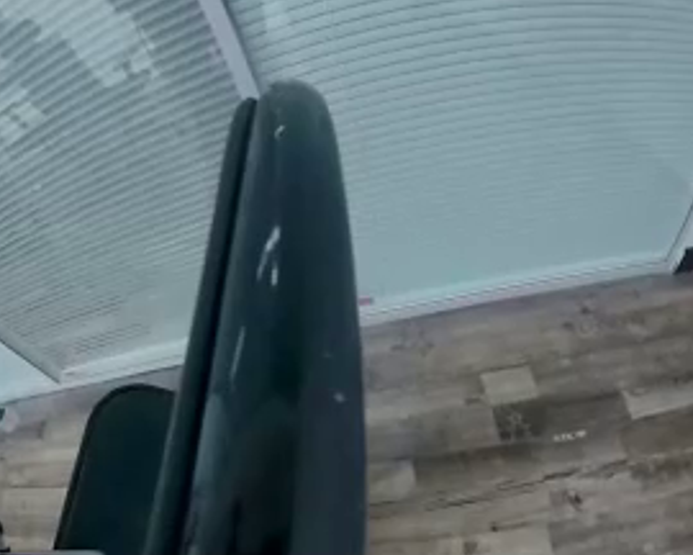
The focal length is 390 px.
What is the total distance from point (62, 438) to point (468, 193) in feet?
5.486

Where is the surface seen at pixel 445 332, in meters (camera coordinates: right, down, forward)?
(0.325, 0.171, 1.285)

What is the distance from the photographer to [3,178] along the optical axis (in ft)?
2.365

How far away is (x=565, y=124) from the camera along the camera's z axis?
900 millimetres

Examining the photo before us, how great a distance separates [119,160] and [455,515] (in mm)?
1211

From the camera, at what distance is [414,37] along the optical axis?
729 millimetres

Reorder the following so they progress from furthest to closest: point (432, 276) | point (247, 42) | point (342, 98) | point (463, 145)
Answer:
point (432, 276) → point (463, 145) → point (342, 98) → point (247, 42)

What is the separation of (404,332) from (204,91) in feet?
3.020

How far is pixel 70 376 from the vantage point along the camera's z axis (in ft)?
4.346

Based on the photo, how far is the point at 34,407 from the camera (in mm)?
1343

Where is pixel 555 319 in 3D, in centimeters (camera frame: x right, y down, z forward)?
(68.7, 11.1, 125.8)

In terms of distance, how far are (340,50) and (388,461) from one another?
99.4 centimetres

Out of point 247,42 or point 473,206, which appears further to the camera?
point 473,206

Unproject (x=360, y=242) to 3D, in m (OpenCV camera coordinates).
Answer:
(0.039, -0.094, 1.085)

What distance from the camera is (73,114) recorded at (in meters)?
0.683

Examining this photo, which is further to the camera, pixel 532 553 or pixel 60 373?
pixel 60 373

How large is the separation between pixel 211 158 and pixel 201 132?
6.5 cm

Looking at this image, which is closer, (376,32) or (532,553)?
(376,32)

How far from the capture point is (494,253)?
3.912ft

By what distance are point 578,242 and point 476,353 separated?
0.468m

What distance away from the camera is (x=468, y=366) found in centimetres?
119.2

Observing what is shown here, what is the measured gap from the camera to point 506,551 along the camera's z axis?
0.836 m

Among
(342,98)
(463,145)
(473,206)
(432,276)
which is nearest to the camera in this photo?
(342,98)
